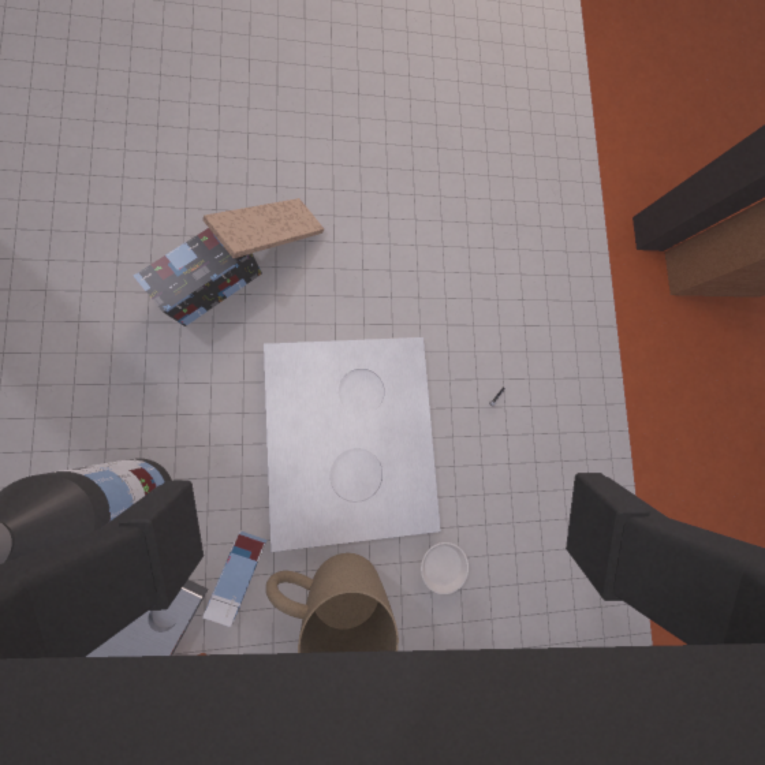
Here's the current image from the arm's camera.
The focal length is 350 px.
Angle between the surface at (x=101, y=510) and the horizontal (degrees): 90
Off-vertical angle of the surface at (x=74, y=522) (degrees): 33
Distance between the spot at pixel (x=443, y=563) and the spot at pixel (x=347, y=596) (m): 0.103
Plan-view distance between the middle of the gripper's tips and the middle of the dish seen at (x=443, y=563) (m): 0.157
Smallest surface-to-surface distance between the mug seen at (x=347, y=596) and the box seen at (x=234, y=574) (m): 0.029
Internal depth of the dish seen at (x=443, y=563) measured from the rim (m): 0.007
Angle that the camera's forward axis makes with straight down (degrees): 10
